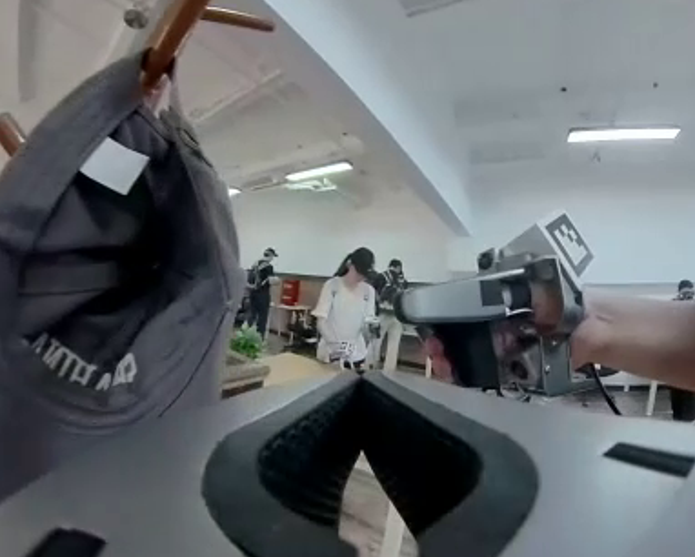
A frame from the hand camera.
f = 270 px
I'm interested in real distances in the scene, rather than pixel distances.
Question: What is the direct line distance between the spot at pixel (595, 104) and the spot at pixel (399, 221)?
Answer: About 2921 mm.

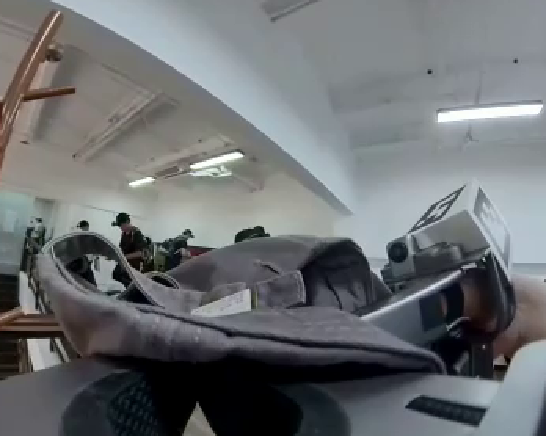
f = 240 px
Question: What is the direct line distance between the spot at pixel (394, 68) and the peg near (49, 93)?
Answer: About 2888 mm.

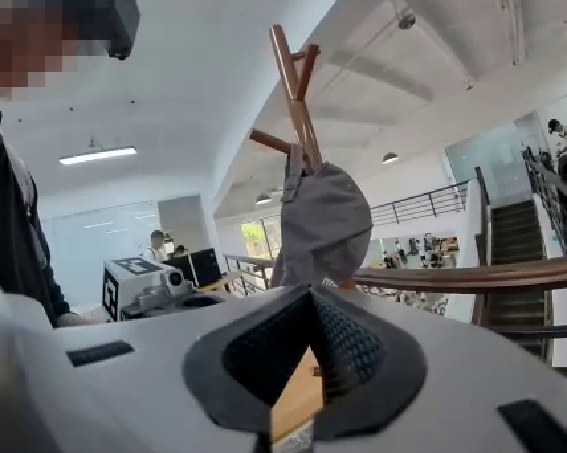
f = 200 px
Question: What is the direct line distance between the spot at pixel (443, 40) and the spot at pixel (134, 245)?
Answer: About 6164 mm.

